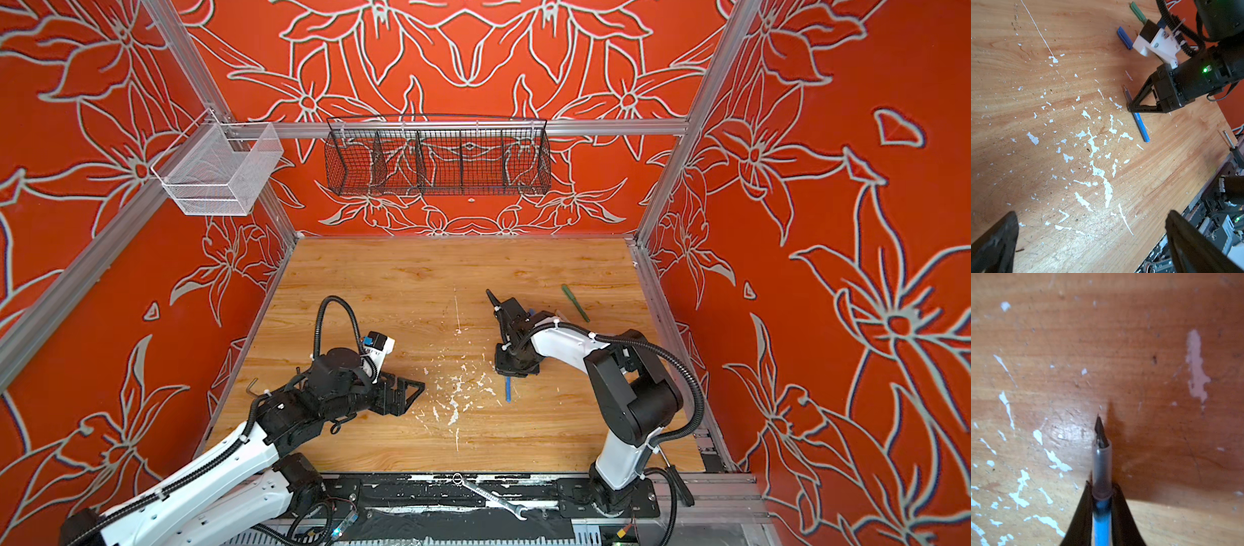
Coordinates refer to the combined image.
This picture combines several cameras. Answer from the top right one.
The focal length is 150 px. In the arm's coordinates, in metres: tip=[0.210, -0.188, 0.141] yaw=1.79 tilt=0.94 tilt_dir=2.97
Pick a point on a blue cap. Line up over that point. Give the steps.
Blue cap: pixel (1125, 38)
Spot straight below the gripper: (1044, 207)
Offset right in the picture: about 0.154 m
Offset up in the picture: about 0.350 m
Picture right, in the arm's axes = (cos(yaw), sin(yaw)) = (cos(1.79), sin(1.79)) = (-0.217, 0.976)
Picture up, in the arm's axes = (-sin(yaw), cos(yaw)) = (-0.976, -0.217)
Move = offset right * picture right + offset up * picture up = 0.154 * (-0.217, 0.976) + 0.350 * (-0.976, -0.217) = (-0.375, 0.074) m
Target = tip + move = (0.210, -0.188) + (-0.375, 0.074) = (-0.165, -0.114) m
Distance to move = sqrt((-0.375)^2 + 0.074^2) = 0.382 m
Lined up already (within 0.02 m)? 0.382 >= 0.02, so no
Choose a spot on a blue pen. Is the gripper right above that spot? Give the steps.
Blue pen: pixel (1141, 126)
Spot straight below the gripper: (1044, 207)
Offset right in the picture: about 0.181 m
Offset up in the picture: about 0.137 m
Picture right, in the arm's axes = (cos(yaw), sin(yaw)) = (cos(1.79), sin(1.79)) = (-0.217, 0.976)
Picture up, in the arm's axes = (-sin(yaw), cos(yaw)) = (-0.976, -0.217)
Move = offset right * picture right + offset up * picture up = 0.181 * (-0.217, 0.976) + 0.137 * (-0.976, -0.217) = (-0.173, 0.147) m
Target = tip + move = (0.210, -0.188) + (-0.173, 0.147) = (0.037, -0.041) m
Distance to move = sqrt((-0.173)^2 + 0.147^2) = 0.227 m
Lined up (within 0.02 m)? 0.227 >= 0.02, so no
